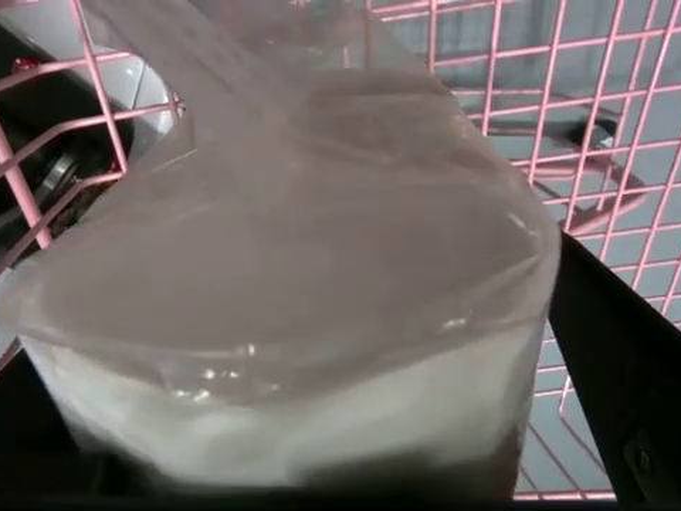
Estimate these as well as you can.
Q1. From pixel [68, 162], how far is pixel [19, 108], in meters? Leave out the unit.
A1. 0.088

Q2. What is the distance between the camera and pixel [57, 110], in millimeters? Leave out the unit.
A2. 538

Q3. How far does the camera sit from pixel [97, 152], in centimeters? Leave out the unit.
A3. 60.6

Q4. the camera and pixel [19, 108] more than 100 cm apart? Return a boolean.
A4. false

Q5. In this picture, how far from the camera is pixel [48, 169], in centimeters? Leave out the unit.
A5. 58.9

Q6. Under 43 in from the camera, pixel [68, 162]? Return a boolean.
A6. true

